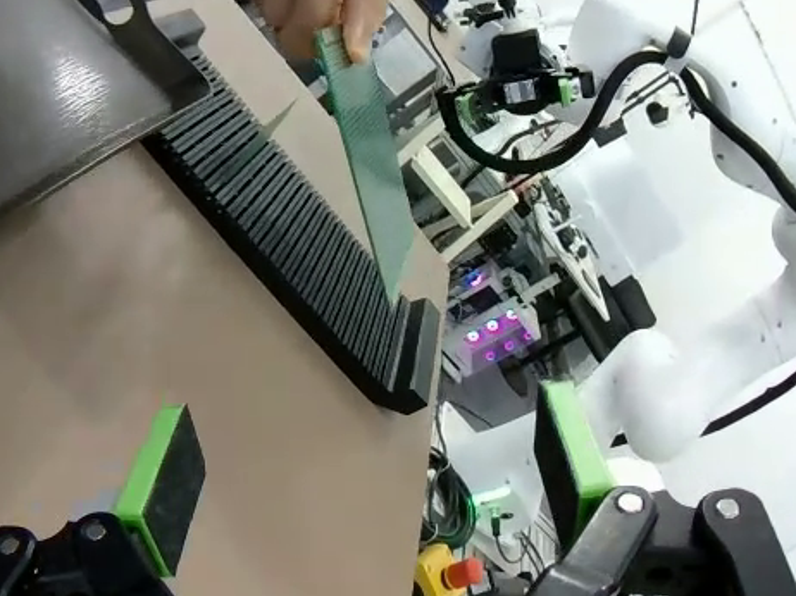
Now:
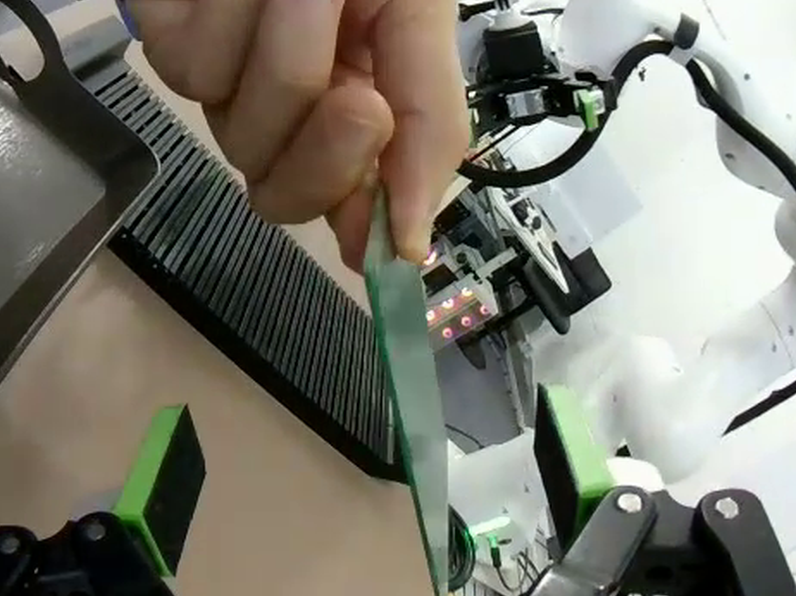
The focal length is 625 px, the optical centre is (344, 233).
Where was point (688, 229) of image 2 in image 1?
[734, 270]
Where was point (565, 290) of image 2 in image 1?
[606, 318]
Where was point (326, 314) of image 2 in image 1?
[348, 264]
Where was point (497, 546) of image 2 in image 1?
[497, 518]
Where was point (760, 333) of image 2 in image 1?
[749, 324]
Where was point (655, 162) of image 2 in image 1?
[707, 203]
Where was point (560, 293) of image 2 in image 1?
[601, 321]
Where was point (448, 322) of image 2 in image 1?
[491, 345]
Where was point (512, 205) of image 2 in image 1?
[558, 231]
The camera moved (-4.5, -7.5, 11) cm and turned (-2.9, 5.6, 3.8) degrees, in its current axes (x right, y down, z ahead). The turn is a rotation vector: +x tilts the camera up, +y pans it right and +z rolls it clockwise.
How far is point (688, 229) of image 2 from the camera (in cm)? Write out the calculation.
In image 1: (734, 270)
Lens distortion: too large to triangulate
Estimated depth ≈ 354.3 cm
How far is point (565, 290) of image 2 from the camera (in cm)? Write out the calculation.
In image 1: (606, 318)
Lens distortion: too large to triangulate
Estimated depth ≈ 268.1 cm
